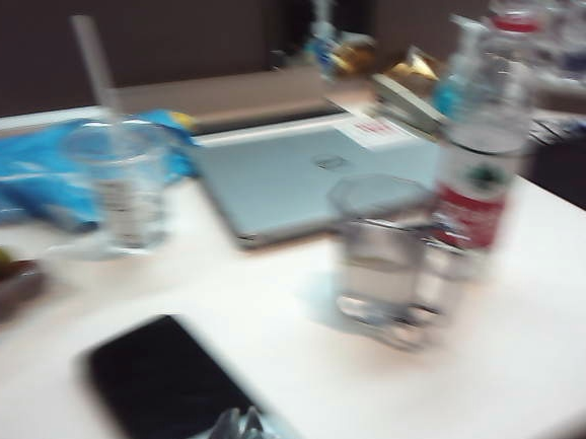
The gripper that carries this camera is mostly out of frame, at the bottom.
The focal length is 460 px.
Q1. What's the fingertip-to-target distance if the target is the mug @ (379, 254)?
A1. I estimate 9.7 inches.

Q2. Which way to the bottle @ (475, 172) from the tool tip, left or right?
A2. Pretty sure it's right.

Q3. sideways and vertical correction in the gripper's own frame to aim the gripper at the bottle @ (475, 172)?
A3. It's 6.2 inches to the right and 1.9 inches down.

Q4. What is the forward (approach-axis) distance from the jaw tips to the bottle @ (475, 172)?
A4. About 11.2 inches, forward only.

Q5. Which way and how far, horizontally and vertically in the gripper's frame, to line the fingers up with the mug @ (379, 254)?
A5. The sideways and vertical offset from the gripper's axis to the mug @ (379, 254) is 2.9 inches to the right and 3.4 inches down.

